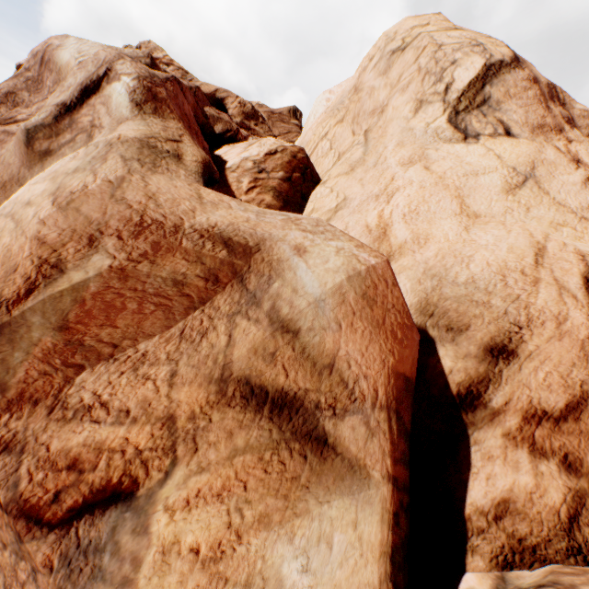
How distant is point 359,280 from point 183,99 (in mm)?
8160

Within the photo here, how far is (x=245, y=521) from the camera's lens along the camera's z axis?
10.3 feet

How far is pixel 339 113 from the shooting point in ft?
36.6

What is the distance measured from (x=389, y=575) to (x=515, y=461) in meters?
2.19

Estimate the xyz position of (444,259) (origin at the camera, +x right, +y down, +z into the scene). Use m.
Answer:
(2.65, -0.63, 5.20)

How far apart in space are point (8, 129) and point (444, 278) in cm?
1191

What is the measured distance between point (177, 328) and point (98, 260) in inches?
52.8

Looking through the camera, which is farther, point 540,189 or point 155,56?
point 155,56

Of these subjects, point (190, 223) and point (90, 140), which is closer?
point (190, 223)

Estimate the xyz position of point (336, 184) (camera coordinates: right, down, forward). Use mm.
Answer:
(1119, -2939, 7871)

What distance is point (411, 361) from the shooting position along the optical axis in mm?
3795

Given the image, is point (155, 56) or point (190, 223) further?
point (155, 56)

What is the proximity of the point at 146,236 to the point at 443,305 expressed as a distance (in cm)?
459

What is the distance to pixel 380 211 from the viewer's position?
623cm

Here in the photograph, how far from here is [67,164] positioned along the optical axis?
4.38 meters

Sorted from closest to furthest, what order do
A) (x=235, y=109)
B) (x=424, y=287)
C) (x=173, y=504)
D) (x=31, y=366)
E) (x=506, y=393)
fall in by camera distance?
(x=173, y=504) → (x=31, y=366) → (x=506, y=393) → (x=424, y=287) → (x=235, y=109)

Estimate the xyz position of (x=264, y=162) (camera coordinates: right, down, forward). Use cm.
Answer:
(-85, -373, 832)

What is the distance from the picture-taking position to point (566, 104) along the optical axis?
891 centimetres

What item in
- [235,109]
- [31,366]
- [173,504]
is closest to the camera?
[173,504]

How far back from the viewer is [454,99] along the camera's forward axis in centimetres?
798

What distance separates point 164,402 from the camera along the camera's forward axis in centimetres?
360

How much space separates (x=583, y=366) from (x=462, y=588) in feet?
10.8

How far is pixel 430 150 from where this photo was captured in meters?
7.20
